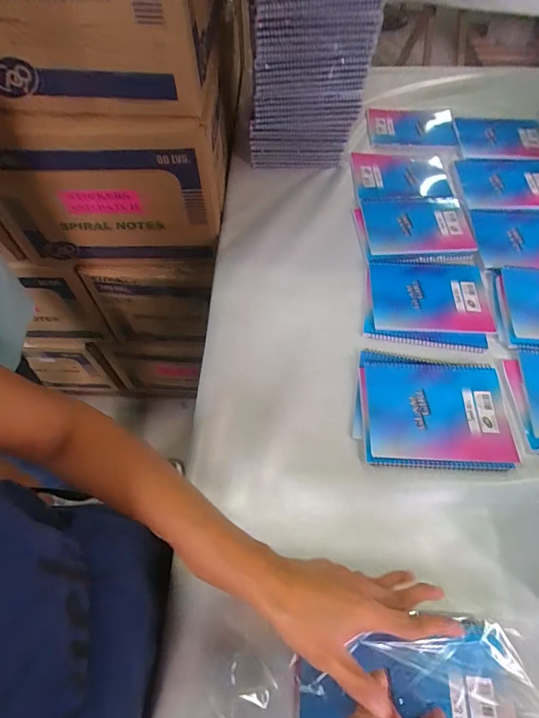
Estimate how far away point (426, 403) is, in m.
0.574
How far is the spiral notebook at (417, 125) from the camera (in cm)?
95.6
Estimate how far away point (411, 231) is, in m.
0.779
